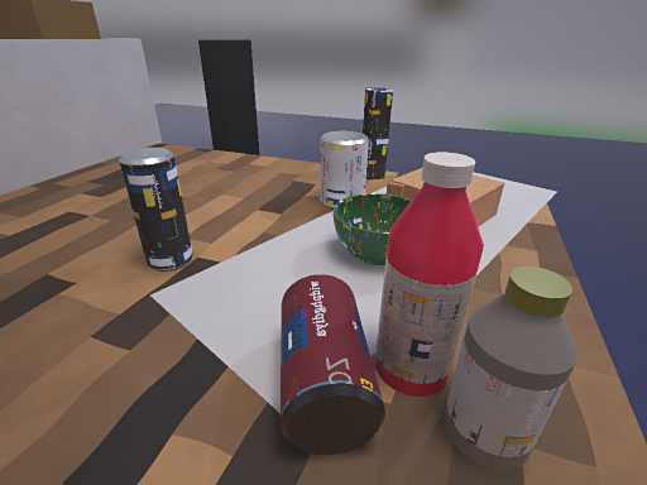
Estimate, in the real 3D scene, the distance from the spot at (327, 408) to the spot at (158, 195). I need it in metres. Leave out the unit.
0.28
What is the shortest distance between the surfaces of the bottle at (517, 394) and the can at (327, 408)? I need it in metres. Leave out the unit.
0.05
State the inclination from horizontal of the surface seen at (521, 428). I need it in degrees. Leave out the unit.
90
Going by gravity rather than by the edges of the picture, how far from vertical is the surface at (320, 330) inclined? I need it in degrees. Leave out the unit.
82
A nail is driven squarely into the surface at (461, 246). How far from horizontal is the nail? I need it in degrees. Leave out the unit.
27
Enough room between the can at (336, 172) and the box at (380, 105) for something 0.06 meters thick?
Yes
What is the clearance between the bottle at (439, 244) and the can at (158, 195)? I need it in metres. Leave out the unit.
0.25
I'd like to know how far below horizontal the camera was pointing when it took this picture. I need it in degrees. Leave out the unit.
29
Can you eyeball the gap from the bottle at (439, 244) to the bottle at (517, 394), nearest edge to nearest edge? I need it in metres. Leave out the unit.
0.01
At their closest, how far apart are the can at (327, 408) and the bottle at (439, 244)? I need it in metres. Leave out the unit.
0.01
